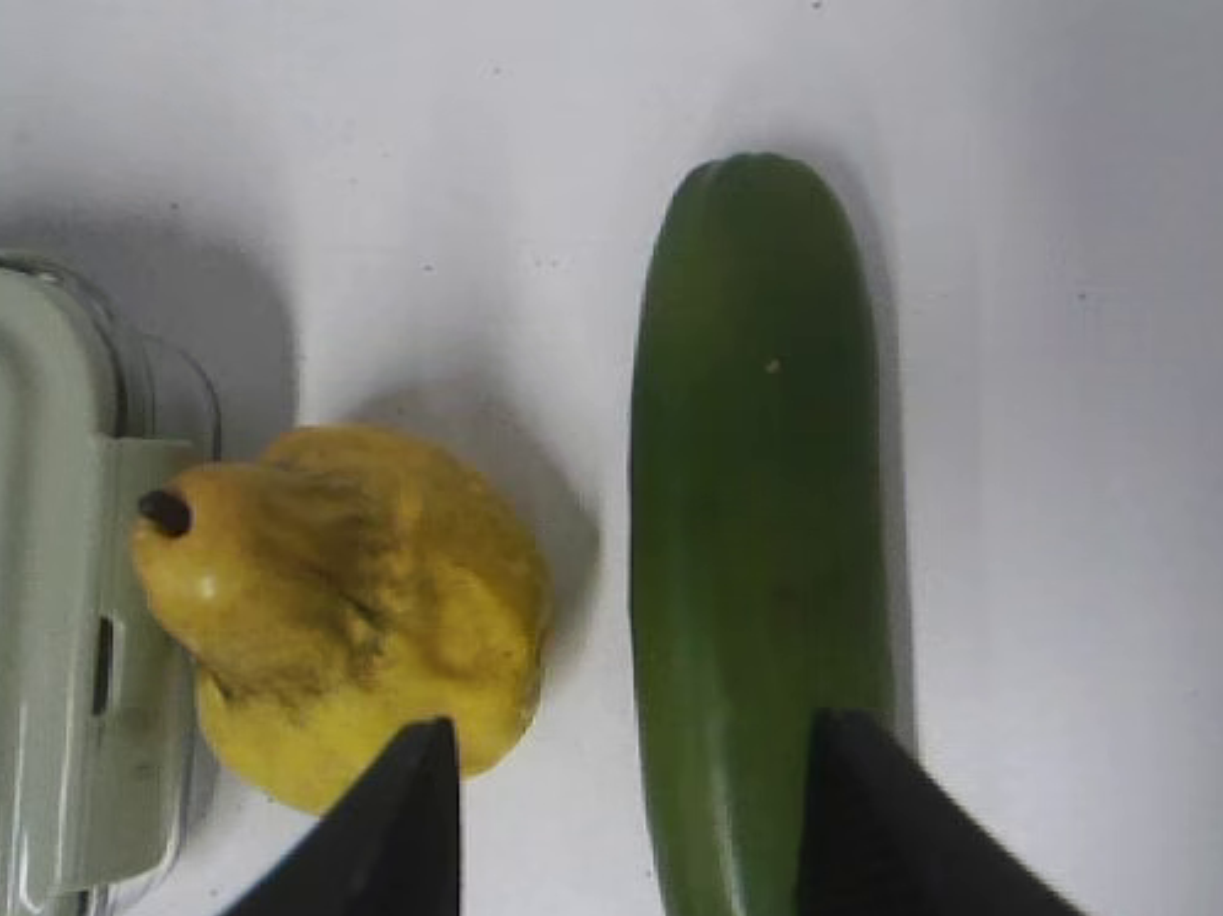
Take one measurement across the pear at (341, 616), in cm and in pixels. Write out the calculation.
True size ~ 6.6 cm
Opposite edges: (198, 667), (541, 547)
Apparent size = sqrt((541 - 198)**2 + (667 - 547)**2) = 363 px
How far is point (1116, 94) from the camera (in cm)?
22.3
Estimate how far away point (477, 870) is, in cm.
26.3
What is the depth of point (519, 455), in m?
0.258
